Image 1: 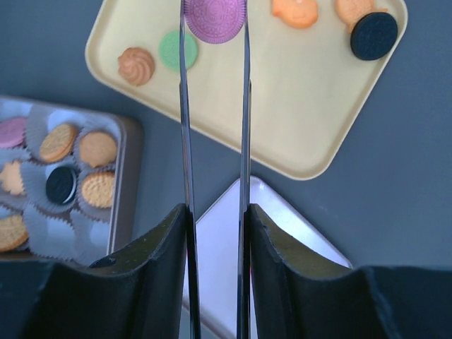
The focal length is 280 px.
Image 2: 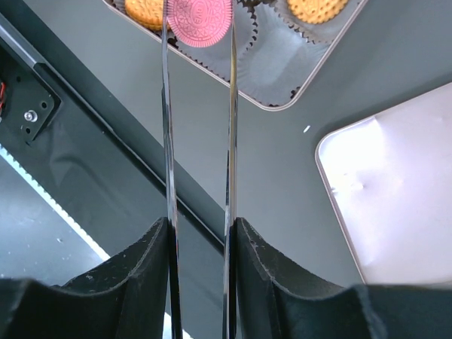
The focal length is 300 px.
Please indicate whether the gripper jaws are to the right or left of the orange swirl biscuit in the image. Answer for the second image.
left
